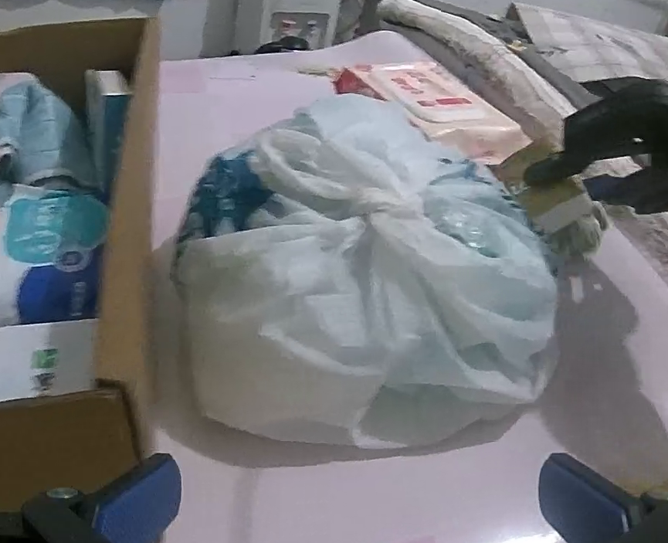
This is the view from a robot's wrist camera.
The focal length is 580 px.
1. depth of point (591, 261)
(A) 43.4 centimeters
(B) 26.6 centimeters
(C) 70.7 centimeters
A
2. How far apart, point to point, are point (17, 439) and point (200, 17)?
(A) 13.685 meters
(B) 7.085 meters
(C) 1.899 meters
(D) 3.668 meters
C
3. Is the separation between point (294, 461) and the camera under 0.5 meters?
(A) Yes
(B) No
A
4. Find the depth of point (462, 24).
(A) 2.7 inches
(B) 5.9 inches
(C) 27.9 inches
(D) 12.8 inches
C
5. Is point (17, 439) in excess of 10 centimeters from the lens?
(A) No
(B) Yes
B
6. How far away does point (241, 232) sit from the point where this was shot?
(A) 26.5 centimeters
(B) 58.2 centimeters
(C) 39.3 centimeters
A
